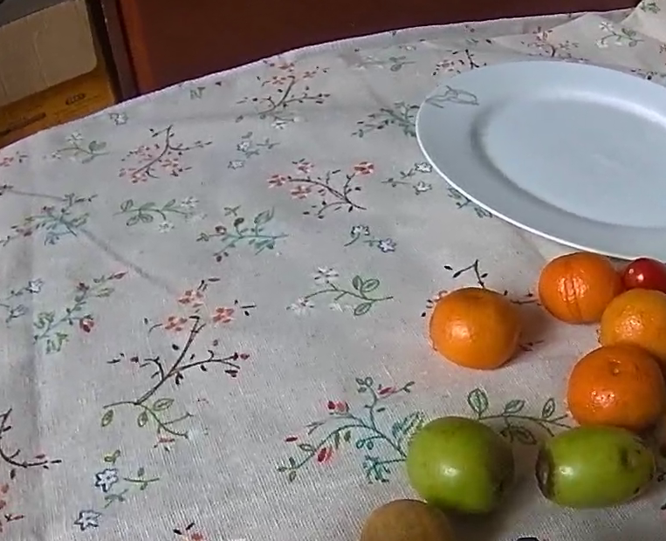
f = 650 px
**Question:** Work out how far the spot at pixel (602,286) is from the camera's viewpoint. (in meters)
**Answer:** 0.233 meters

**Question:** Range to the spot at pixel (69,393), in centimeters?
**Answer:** 24.1 centimeters

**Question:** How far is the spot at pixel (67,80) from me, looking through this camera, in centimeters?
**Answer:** 53.1 centimeters

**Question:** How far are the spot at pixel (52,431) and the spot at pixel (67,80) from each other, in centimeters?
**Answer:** 40.3 centimeters

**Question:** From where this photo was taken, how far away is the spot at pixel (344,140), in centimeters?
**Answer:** 36.5 centimeters

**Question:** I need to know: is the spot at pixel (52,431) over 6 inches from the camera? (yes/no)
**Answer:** Yes

